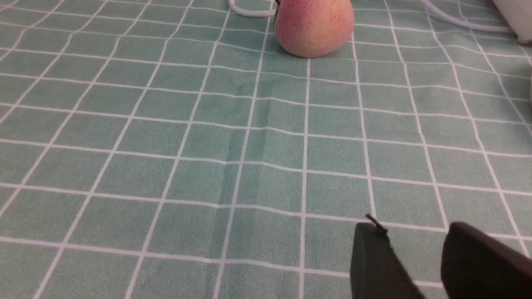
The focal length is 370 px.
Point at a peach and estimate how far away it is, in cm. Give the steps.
Location: (314, 26)
Edge pixels: (274, 28), (353, 28)
Span in pixels = 353 − 274 = 79 px
Actual span ≈ 7.3 cm
Depth = focal length × actual span ÷ span in pixels = 370 × 7.3 ÷ 79 = 34.2 cm
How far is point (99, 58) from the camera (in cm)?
32.4
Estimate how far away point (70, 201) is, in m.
0.22
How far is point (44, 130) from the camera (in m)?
0.26
